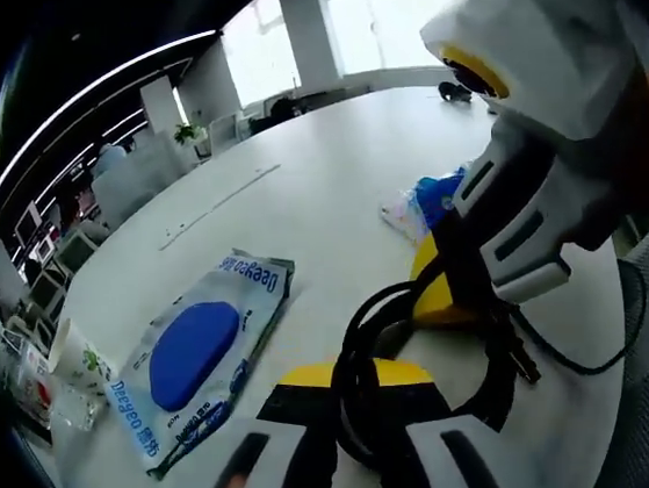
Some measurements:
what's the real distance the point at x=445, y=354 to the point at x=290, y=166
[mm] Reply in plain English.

About 429 mm.

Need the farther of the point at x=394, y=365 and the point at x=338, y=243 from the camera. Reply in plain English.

Farther: the point at x=338, y=243

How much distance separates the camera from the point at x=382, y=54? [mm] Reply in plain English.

1917 mm.

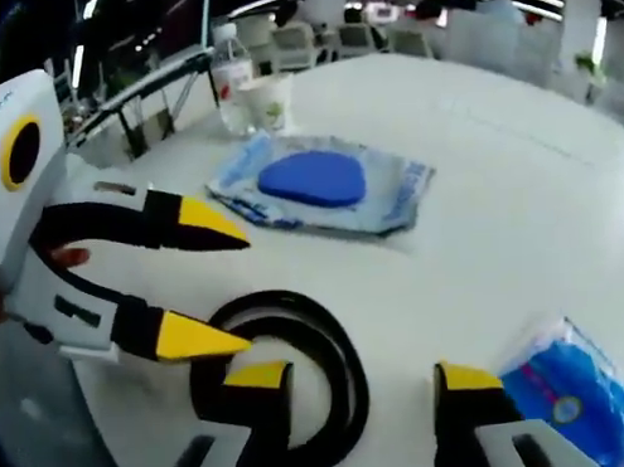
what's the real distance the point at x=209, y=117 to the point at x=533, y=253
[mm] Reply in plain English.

About 599 mm.

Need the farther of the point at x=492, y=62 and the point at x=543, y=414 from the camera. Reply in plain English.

Farther: the point at x=492, y=62

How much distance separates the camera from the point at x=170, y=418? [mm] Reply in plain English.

122 mm.

